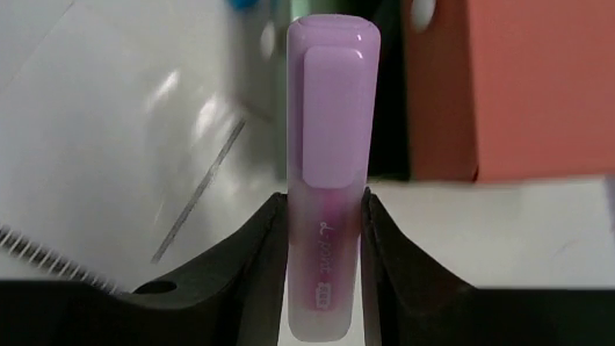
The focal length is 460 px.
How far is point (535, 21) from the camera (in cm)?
21.8
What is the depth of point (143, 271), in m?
0.343
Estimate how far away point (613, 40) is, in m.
0.231
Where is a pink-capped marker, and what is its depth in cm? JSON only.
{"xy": [333, 48], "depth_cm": 11.1}
